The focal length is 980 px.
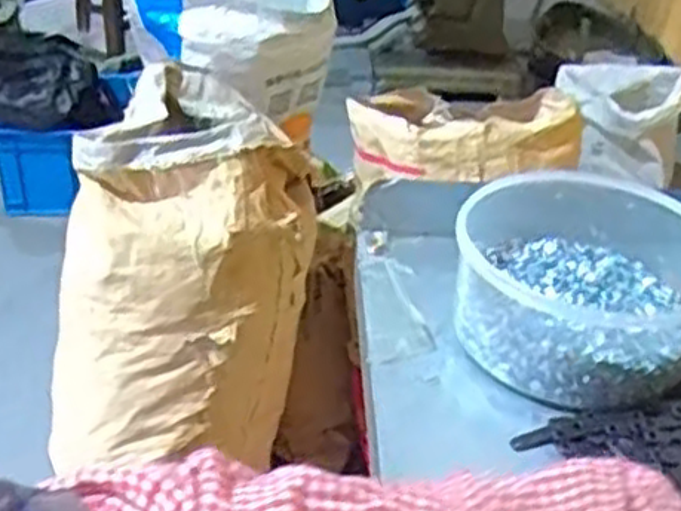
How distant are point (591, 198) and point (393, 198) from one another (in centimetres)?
12.5

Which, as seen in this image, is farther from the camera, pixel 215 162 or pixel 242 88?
pixel 242 88

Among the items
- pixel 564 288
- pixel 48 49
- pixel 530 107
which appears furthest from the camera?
pixel 48 49

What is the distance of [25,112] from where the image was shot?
220.3cm

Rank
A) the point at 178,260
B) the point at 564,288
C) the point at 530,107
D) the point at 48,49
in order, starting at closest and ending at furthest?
1. the point at 564,288
2. the point at 178,260
3. the point at 530,107
4. the point at 48,49

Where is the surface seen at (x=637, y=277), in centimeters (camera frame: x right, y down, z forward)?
(17.9, 1.3, 58.2)

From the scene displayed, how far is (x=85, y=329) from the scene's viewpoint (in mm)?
1279

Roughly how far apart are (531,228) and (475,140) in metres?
0.685

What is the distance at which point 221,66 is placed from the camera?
1.520 m

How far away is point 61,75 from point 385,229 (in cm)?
169.1

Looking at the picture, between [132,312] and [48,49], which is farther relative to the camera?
[48,49]

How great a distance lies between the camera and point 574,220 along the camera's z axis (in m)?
0.609

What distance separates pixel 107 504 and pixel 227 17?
1.344 meters

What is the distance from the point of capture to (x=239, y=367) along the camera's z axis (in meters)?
1.323

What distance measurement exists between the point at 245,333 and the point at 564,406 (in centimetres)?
81.6

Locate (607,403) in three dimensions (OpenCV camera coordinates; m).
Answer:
(0.141, 0.078, 0.506)

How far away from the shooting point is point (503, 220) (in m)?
0.591

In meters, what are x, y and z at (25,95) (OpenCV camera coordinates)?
(-0.676, -0.342, 2.165)

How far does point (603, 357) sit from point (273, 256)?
2.624ft

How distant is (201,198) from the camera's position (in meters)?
1.240

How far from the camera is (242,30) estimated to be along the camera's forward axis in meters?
1.560

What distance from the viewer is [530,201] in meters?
0.592

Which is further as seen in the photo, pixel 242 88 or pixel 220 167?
pixel 242 88
